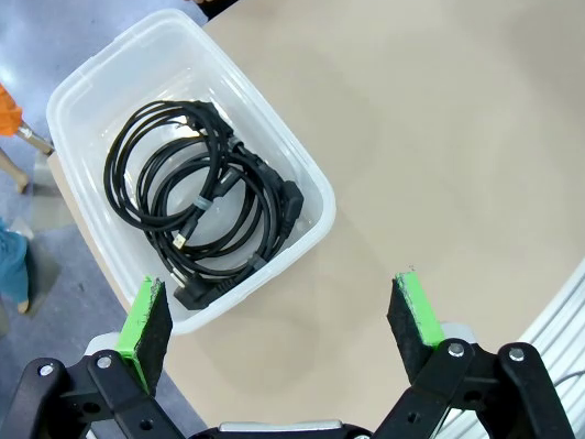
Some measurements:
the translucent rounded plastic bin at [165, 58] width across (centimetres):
21.3
